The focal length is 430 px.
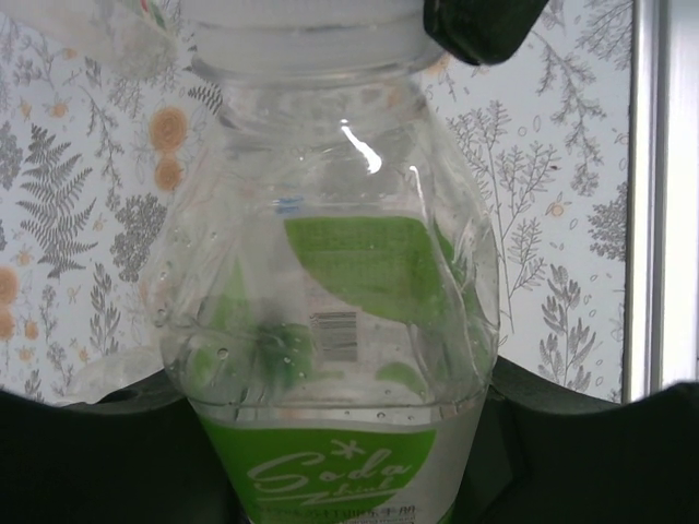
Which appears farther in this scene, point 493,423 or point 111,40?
point 111,40

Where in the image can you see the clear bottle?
(328, 187)

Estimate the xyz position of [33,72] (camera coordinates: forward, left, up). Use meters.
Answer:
(0.430, 0.317, 0.193)

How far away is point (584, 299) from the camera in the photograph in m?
0.300

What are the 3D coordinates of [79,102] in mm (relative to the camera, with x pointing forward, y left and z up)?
(415, 261, 158)

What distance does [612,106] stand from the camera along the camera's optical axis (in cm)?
29.3

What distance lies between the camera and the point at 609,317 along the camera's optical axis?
0.970 ft

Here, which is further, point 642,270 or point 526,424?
point 642,270

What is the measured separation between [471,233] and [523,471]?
0.277m

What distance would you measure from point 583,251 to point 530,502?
28.0cm

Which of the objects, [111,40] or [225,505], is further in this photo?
[111,40]

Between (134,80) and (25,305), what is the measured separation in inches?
10.08

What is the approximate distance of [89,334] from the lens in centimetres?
41.6

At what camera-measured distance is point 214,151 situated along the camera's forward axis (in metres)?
0.366

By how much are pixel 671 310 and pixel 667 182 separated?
0.086 m

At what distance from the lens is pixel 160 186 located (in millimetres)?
391

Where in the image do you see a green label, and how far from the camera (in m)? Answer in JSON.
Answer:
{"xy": [328, 475], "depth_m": 0.074}

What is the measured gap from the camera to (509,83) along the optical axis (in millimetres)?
310

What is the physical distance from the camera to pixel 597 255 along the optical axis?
0.975ft
